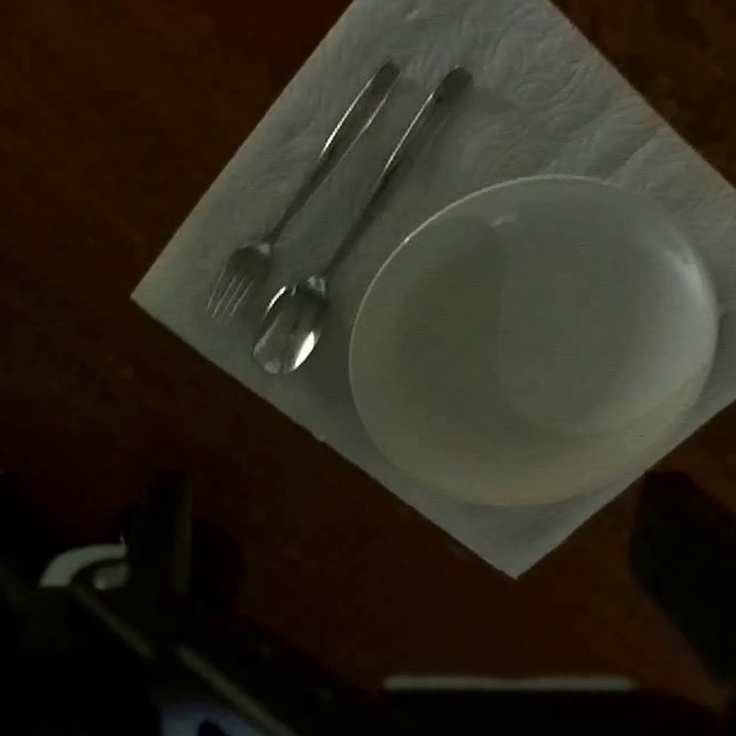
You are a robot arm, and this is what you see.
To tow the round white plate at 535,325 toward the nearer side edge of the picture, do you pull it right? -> Yes.
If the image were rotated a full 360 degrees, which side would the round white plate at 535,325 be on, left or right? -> Right.
